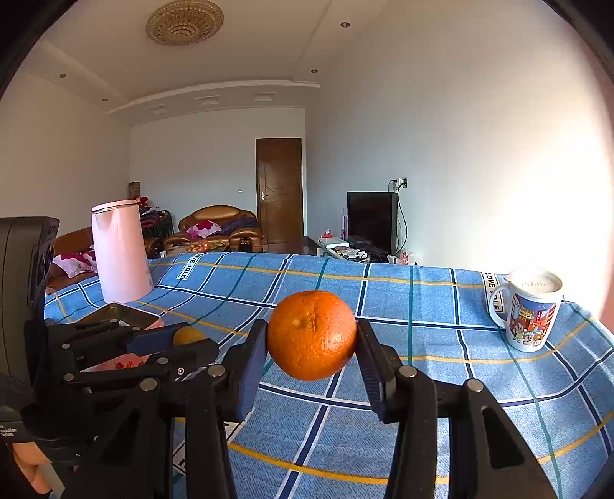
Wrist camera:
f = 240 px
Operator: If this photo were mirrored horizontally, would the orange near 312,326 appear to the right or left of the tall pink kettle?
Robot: Left
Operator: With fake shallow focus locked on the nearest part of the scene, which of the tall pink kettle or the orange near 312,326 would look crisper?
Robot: The orange
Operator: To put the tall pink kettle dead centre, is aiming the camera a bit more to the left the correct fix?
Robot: Yes
